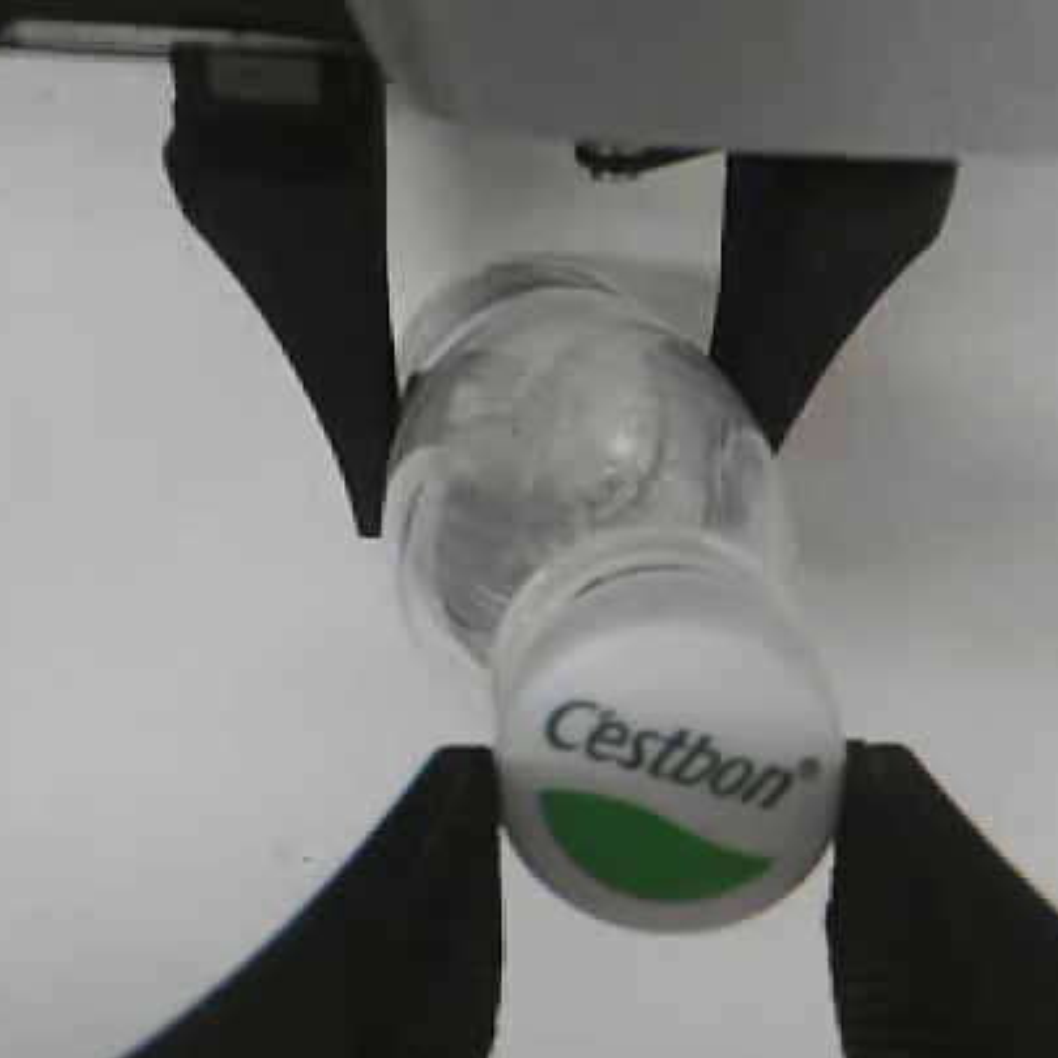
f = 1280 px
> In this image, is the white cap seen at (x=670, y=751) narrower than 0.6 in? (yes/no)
no
